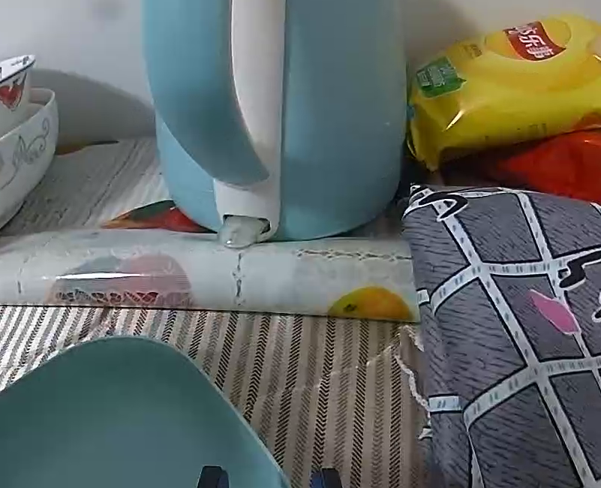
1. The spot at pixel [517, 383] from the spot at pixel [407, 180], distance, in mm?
173 millimeters.
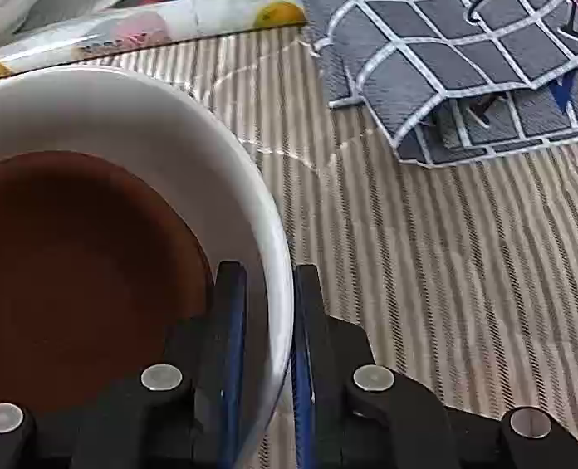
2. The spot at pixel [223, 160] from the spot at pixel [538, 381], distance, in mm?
190 millimeters.
